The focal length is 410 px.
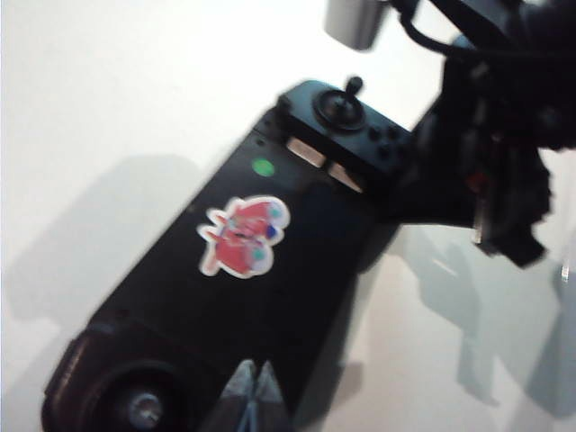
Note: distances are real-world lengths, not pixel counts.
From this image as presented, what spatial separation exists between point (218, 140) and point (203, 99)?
0.029 meters

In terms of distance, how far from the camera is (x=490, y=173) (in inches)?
6.78

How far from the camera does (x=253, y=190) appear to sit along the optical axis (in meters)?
0.190

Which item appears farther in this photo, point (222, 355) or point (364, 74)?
point (364, 74)

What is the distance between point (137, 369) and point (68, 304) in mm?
60

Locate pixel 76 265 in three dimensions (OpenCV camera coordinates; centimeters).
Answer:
(-9.5, 2.1, 17.7)

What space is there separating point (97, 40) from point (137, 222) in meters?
0.115

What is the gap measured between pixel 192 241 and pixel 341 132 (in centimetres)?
9.9

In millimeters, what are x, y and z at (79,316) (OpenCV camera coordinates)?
(-89, 41, 169)

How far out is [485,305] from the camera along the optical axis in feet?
0.847

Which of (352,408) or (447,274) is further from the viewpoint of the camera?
(447,274)

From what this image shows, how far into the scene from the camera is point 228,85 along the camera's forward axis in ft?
0.840

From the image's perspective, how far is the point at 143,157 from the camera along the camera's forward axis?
0.212 metres

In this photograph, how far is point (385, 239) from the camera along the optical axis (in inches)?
9.78

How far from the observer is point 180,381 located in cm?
13.4

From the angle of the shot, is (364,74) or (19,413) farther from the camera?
(364,74)

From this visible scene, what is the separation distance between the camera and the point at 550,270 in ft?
0.978

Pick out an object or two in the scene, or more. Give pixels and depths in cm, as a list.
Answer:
- red-white sticker (244, 236): 17.7 cm
